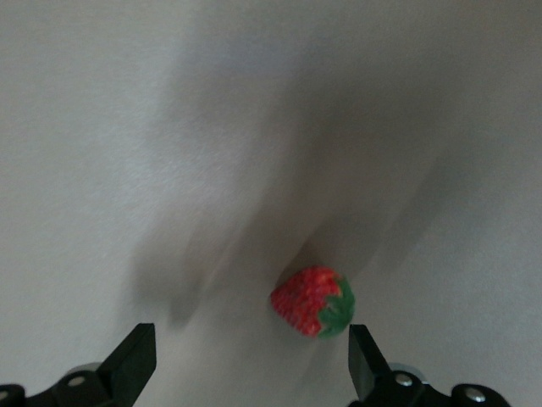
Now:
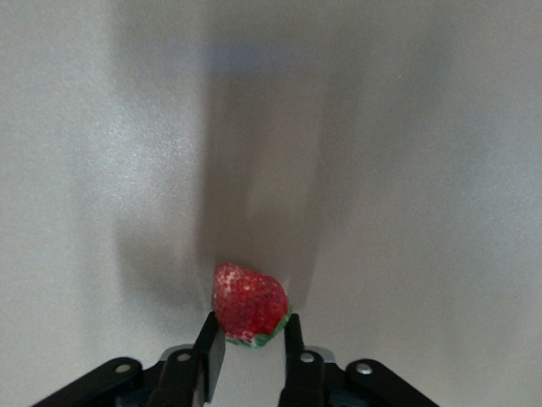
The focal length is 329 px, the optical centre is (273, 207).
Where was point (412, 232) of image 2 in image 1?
[512, 284]
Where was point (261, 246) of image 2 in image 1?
[389, 248]
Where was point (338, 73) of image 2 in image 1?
[517, 127]
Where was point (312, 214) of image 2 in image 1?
[443, 236]
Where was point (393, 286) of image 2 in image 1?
[476, 326]
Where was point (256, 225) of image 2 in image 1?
[394, 228]
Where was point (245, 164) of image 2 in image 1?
[411, 173]
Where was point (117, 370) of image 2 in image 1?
on the gripper
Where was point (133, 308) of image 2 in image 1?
[257, 262]
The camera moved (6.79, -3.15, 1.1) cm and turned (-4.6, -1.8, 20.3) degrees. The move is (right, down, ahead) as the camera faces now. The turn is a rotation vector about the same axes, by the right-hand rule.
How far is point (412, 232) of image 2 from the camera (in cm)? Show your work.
Same point in image 1: (512, 284)
Lens distortion: small
Corrected for the turn = (512, 284) rotated by (4.6, 1.8, -20.3) degrees = (534, 168)
Parallax in x = 534 − 412 = 122 px
Pixels from centre = 534 − 273 = 261 px
Depth = (focal length × move right − pixels from centre × move ahead) ÷ parallax = (329 × 6.79 − 261 × 1.1) ÷ 122 = (2233.91 − 287.1) ÷ 122 = 1946.81 ÷ 122 = 16.0 cm
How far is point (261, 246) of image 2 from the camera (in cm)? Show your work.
Same point in image 1: (389, 248)
Lens distortion: small
Corrected for the turn = (389, 248) rotated by (4.6, 1.8, -20.3) degrees = (403, 177)
Parallax in x = 403 − 261 = 142 px
Pixels from centre = 403 − 273 = 130 px
Depth = (focal length × move right − pixels from centre × move ahead) ÷ parallax = (329 × 6.79 − 130 × 1.1) ÷ 142 = (2233.91 − 143) ÷ 142 = 2090.91 ÷ 142 = 14.7 cm
